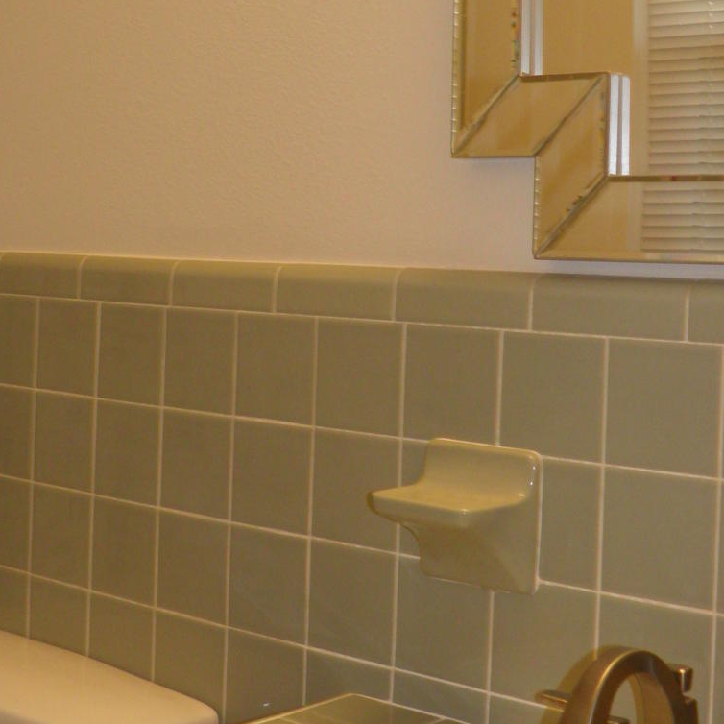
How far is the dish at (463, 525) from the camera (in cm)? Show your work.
Edge pixels: (366, 497), (540, 496)
Physical span ≈ 15.6 cm
Apparent span = √((540 - 366)² + (497 - 496)²) = 174 px
Focal length ≈ 1550 px
Depth = focal length × physical span / apparent span = 1550 × 15.6 / 174 = 139.0 cm
